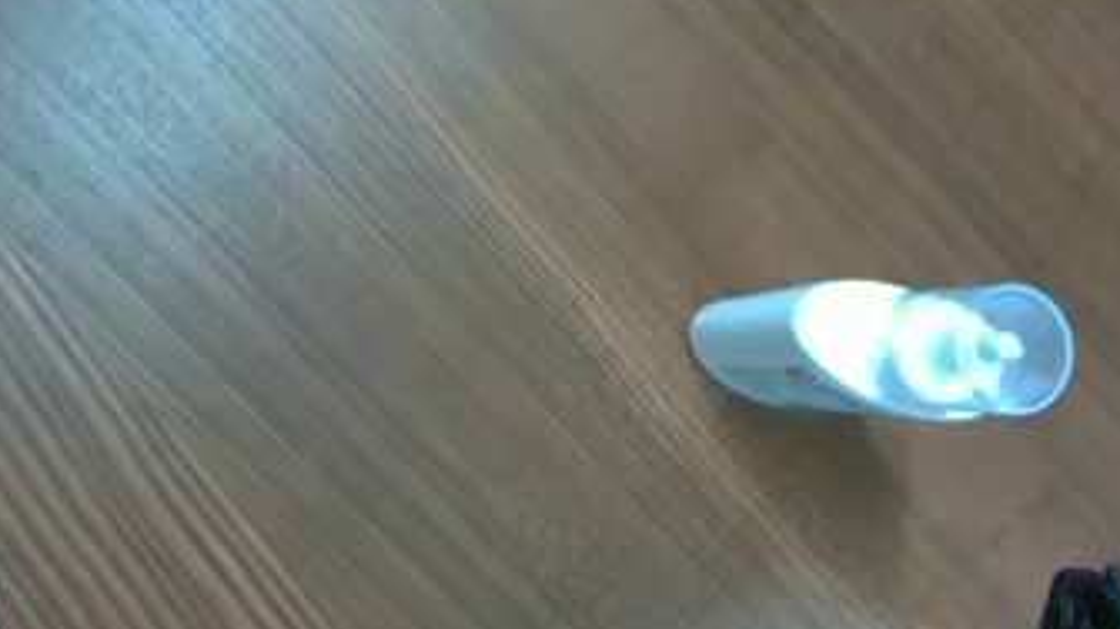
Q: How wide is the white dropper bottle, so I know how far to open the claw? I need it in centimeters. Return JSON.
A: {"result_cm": 3.3}
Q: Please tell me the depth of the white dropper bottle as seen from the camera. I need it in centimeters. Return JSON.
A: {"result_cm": 28.2}
